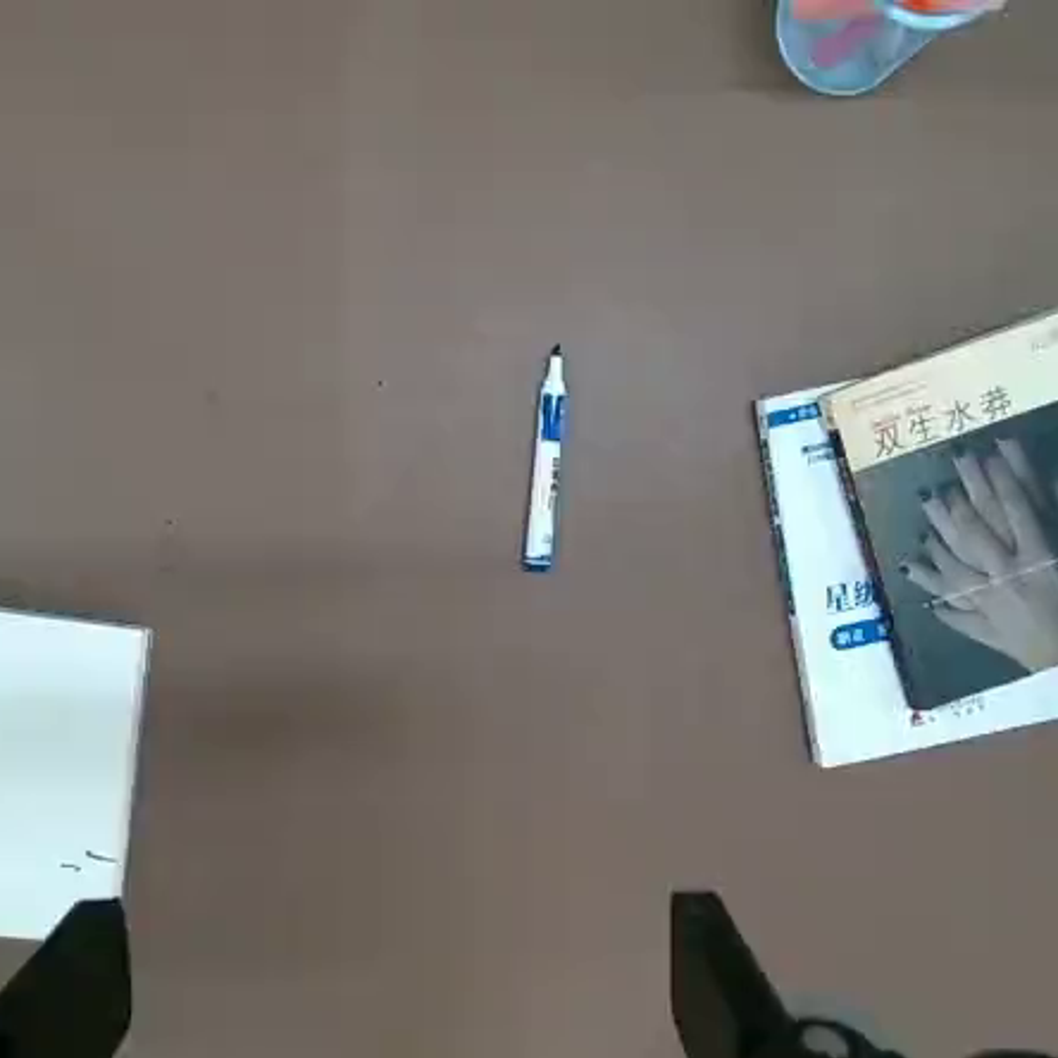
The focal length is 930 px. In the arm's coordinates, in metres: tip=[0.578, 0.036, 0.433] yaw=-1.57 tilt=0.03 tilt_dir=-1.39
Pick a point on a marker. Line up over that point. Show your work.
Marker: at (554, 391)
Going straight down, the gripper lands at: (427, 588)
Offset right in the image ~ 0.078 m
Offset up in the image ~ 0.120 m
Image right, in the arm's axes = (cos(yaw), sin(yaw)) = (cos(-1.57), sin(-1.57)) = (0.001, -1.000)
Image up, in the arm's axes = (-sin(yaw), cos(yaw)) = (1.000, 0.001)
Move = offset right * image right + offset up * image up = 0.078 * (0.001, -1.000) + 0.120 * (1.000, 0.001) = (0.120, -0.078) m
Target = tip + move = (0.578, 0.036) + (0.120, -0.078) = (0.698, -0.042) m
Distance to move = sqrt(0.120**2 + (-0.078)**2) = 0.143 m
Already lined up (within 0.02 m)? 0.143 >= 0.02, so no
